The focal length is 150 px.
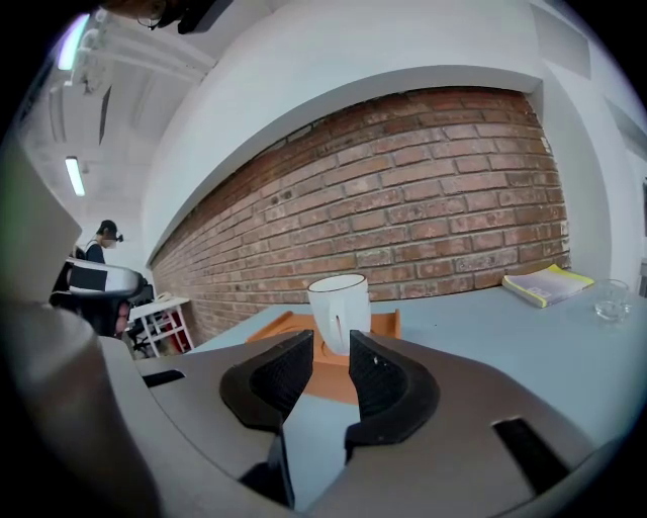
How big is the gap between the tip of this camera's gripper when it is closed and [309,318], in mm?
205

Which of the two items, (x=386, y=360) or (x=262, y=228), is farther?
(x=262, y=228)

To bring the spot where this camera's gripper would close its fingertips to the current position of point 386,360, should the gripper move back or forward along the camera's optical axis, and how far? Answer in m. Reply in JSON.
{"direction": "back", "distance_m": 0.040}

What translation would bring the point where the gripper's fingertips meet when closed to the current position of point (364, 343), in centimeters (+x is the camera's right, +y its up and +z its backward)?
(3.0, -0.1, 2.0)

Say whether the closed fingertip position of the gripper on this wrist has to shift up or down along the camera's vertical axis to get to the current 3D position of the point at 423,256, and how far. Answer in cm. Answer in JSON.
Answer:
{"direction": "up", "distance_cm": 5.5}

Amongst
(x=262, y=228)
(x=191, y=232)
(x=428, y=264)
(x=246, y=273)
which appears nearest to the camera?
(x=428, y=264)

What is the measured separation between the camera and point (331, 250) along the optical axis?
51.6 cm

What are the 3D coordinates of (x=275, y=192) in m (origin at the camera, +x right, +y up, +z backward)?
(-0.212, 0.265, -0.583)

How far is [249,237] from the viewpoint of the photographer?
0.676m

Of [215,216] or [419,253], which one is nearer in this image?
[419,253]

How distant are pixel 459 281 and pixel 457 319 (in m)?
0.160

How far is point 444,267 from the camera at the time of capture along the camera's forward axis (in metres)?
0.380

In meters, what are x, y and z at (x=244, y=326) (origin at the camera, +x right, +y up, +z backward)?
(-0.284, -0.237, -0.460)

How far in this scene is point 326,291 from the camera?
15.8 centimetres

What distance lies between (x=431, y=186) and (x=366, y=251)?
27.6 centimetres

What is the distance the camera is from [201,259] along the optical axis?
3.040ft

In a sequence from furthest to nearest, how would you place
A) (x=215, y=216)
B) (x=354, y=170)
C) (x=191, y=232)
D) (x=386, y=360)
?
(x=191, y=232)
(x=215, y=216)
(x=354, y=170)
(x=386, y=360)

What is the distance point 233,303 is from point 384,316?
2.914 feet

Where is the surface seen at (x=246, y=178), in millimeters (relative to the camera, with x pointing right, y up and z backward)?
(-393, 382, -643)

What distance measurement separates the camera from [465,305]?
29.8cm

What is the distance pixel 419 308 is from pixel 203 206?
1.275 metres

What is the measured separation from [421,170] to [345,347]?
0.489 m

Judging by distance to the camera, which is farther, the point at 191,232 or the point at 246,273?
the point at 191,232

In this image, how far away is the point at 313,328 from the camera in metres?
0.252

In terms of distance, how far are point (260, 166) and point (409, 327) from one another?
2.638ft

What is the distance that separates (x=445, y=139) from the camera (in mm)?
322

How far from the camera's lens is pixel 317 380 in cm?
16.4
